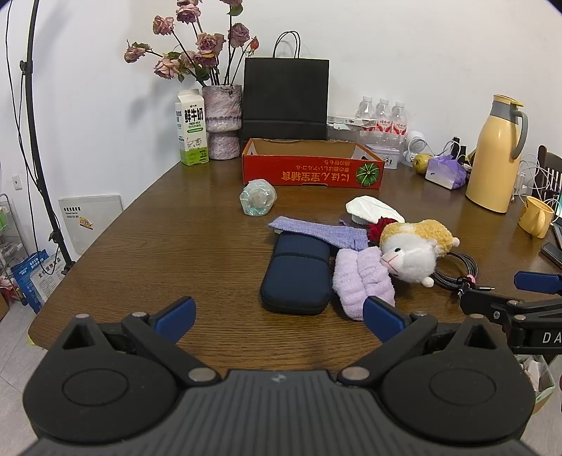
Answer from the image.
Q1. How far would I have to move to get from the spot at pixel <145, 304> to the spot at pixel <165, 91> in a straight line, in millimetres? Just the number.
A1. 826

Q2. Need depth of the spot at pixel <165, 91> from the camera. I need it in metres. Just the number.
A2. 0.781

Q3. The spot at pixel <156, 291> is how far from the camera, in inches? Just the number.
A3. 11.2

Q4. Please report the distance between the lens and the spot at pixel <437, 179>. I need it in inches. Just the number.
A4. 26.2

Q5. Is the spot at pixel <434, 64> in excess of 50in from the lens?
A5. No

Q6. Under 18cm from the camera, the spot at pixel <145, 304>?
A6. No

